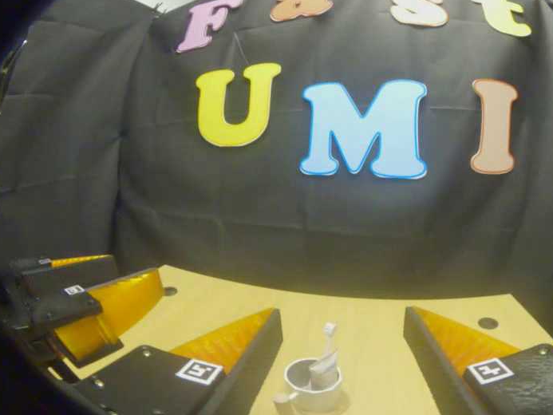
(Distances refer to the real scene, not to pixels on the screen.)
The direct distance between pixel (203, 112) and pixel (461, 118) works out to 80.2 cm.
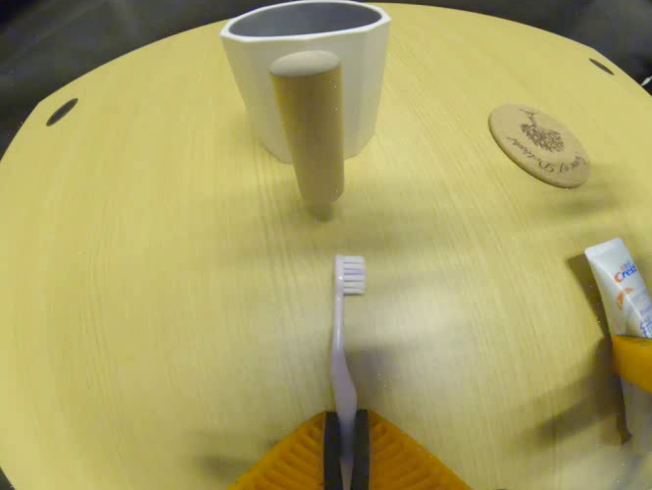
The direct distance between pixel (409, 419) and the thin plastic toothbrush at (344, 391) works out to 4.1 cm.
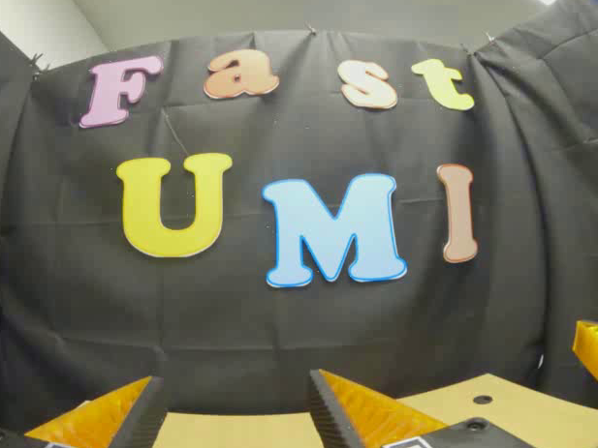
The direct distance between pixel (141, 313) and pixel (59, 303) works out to 24.0 cm.
